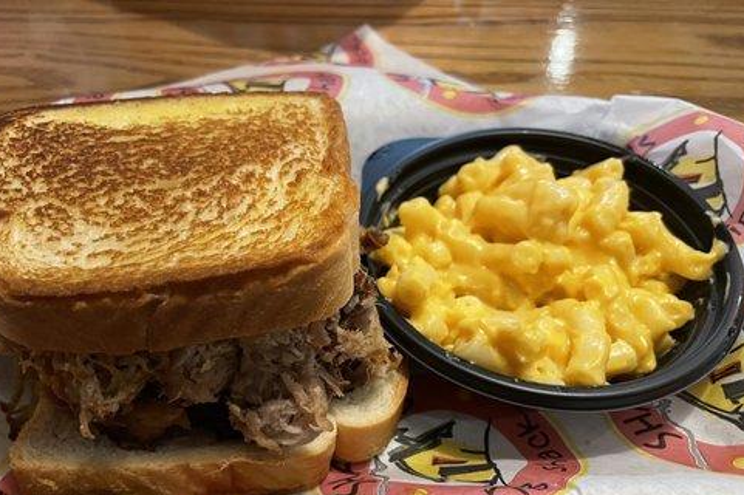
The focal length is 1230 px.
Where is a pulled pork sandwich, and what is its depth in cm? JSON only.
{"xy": [177, 294], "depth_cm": 33.0}
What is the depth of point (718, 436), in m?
0.374
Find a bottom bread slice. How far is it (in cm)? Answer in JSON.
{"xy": [198, 457], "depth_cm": 35.4}
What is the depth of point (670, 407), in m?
0.384
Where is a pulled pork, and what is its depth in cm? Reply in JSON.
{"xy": [223, 373], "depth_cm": 34.6}
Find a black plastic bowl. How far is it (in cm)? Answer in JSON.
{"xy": [645, 194], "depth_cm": 42.9}
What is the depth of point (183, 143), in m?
0.384
